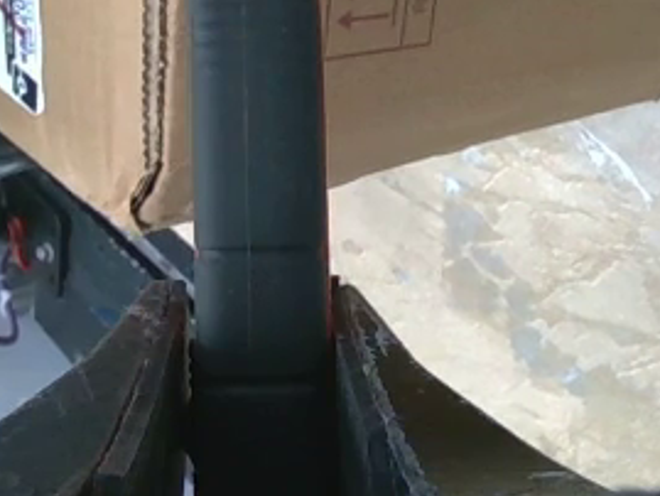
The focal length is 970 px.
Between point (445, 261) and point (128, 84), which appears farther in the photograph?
point (445, 261)

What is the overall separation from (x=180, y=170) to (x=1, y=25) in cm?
6.6

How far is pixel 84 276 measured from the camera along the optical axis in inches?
25.58

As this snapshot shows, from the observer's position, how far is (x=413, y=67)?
0.21 m

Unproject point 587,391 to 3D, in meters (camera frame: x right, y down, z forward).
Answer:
(0.092, 0.051, 0.357)

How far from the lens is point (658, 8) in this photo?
26.3 centimetres

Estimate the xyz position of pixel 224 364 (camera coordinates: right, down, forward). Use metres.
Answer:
(-0.013, 0.014, 0.116)

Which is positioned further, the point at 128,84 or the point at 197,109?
the point at 128,84

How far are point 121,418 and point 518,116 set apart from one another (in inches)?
6.84

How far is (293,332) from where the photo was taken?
11.7 centimetres

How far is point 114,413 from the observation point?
93 mm

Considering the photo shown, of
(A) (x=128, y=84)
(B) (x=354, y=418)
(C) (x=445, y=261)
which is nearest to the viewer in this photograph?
(B) (x=354, y=418)

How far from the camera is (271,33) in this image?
116 millimetres

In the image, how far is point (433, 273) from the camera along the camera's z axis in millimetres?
402

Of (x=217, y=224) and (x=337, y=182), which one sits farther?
(x=337, y=182)

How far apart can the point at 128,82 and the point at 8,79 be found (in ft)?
0.20

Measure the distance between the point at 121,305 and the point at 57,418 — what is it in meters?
0.54

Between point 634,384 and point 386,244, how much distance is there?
4.81 inches

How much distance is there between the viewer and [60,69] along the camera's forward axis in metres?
0.19

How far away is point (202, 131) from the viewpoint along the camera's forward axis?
4.60 inches

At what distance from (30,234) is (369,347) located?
0.62m

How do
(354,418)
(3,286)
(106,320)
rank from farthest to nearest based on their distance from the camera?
1. (3,286)
2. (106,320)
3. (354,418)

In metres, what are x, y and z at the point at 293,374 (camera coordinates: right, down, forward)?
(-0.005, 0.015, 0.116)
